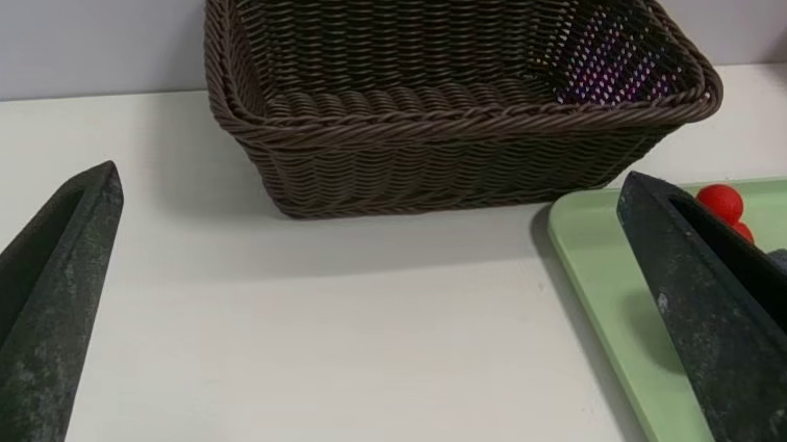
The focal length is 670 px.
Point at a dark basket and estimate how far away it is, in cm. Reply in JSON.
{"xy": [453, 80], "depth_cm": 54.1}
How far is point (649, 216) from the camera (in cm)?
11.1
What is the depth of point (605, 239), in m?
0.425
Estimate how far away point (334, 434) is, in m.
0.331
